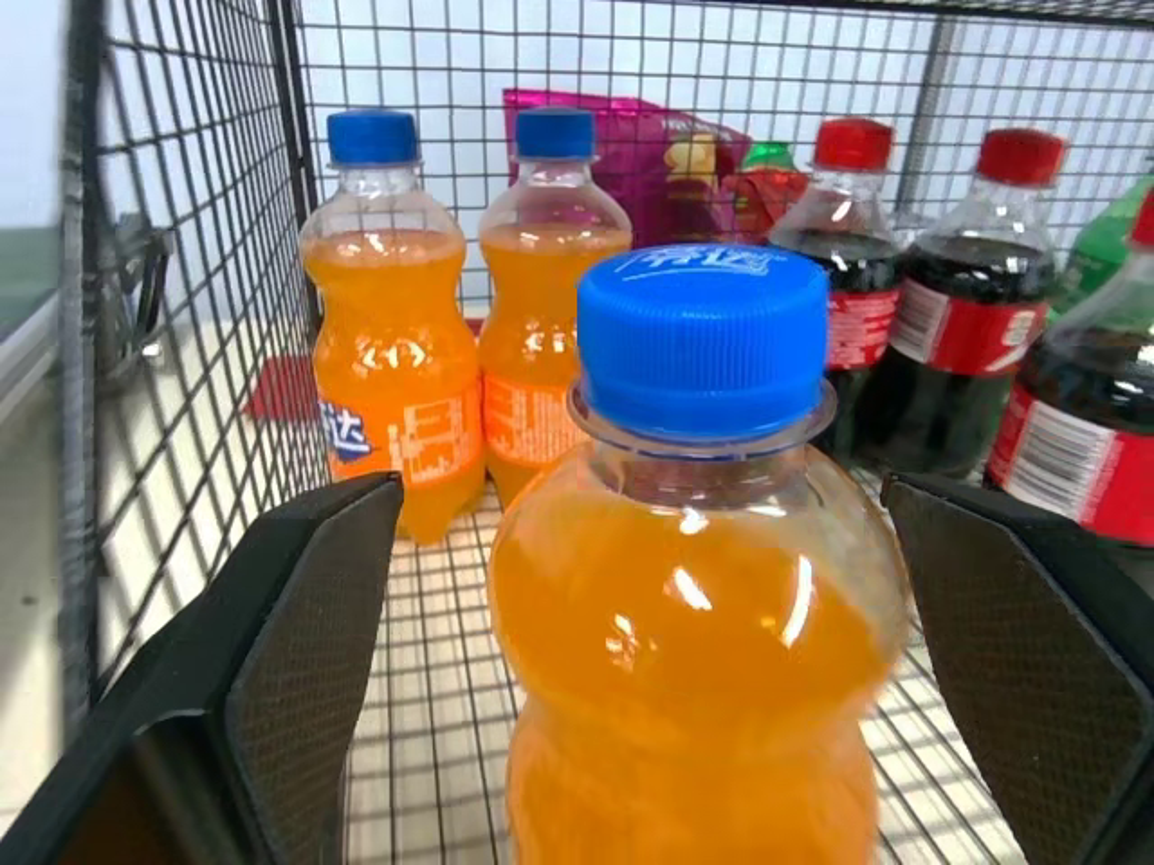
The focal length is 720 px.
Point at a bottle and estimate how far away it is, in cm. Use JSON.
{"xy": [698, 581], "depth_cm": 8.6}
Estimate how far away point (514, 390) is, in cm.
28.6
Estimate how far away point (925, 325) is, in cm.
30.7
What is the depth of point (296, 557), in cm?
6.9
